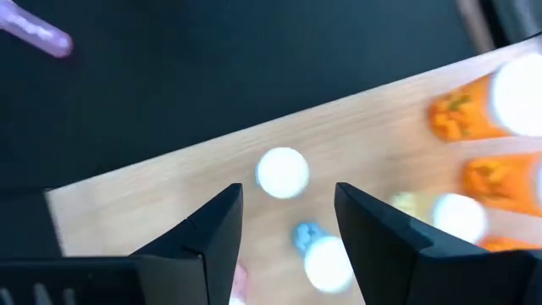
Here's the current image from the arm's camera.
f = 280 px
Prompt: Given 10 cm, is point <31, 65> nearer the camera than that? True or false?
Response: False.

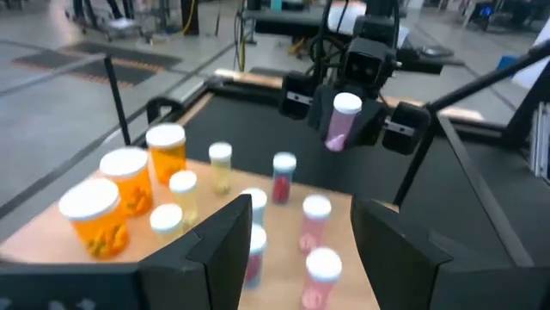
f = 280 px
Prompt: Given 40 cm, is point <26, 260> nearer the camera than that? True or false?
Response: True.

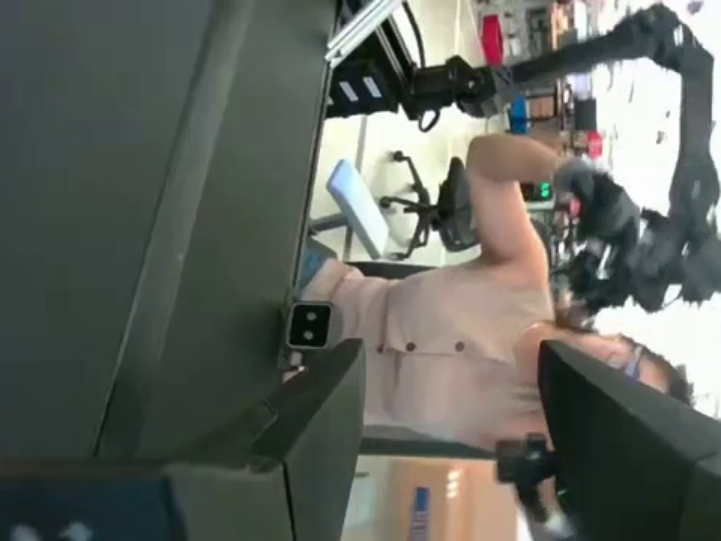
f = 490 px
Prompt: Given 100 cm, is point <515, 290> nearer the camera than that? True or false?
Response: True.

